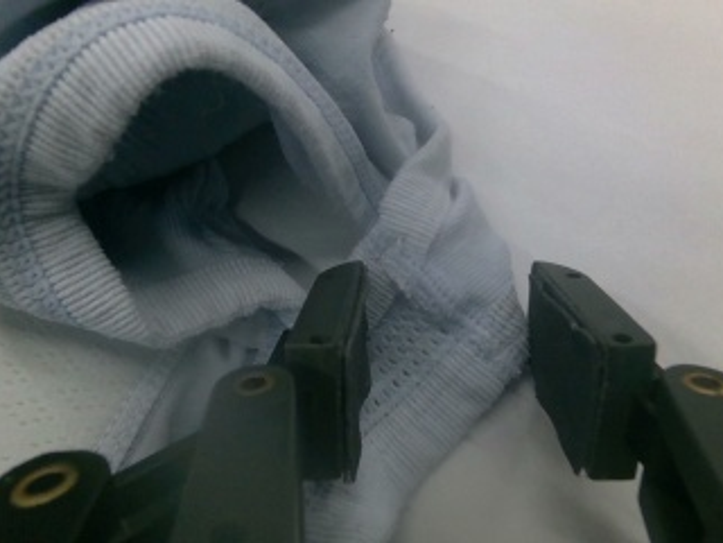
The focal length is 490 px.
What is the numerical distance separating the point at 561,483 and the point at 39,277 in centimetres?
9.4

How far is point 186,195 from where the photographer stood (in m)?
0.114

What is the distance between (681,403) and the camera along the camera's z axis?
57 mm

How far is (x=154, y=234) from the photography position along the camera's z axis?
0.335 feet

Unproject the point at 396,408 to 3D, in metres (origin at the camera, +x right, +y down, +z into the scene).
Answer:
(0.006, 0.024, 0.085)

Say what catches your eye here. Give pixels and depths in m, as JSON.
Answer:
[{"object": "garment", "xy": [62, 159], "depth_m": 0.075}]

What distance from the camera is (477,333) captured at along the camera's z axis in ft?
0.290

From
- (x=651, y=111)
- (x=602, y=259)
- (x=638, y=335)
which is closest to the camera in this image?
(x=638, y=335)

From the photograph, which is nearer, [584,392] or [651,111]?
[584,392]

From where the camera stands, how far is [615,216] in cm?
12.0

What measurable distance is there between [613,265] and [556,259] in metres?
0.013

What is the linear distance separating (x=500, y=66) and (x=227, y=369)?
0.410 feet

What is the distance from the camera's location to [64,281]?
7.2 cm

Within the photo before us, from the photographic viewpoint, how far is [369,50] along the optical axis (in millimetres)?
98

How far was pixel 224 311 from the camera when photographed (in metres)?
0.088

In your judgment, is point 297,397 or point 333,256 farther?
point 333,256

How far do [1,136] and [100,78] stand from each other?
1.6 centimetres

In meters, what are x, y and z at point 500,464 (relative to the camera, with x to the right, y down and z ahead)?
(0.027, 0.038, 0.095)
